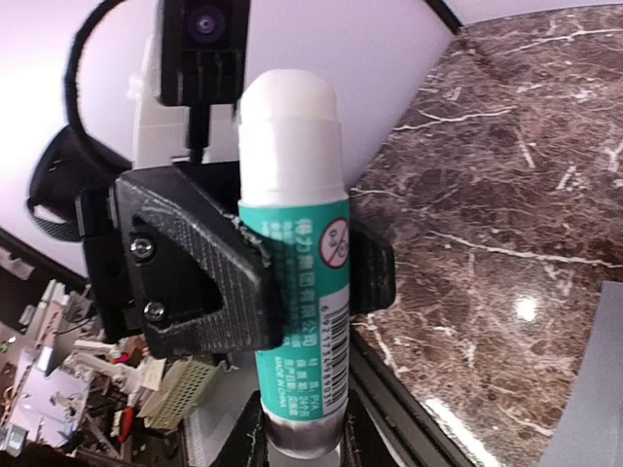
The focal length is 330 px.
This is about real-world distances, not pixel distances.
(1) How far do you reckon the spot at (x=508, y=312) is from the spot at (x=105, y=88)?
Solution: Around 717 mm.
(2) How far does the camera sit from the spot at (x=105, y=88)?
Solution: Approximately 508 mm.
(3) How far away from the viewer does the spot at (x=367, y=436) sit?
Solution: It's 67 mm away.
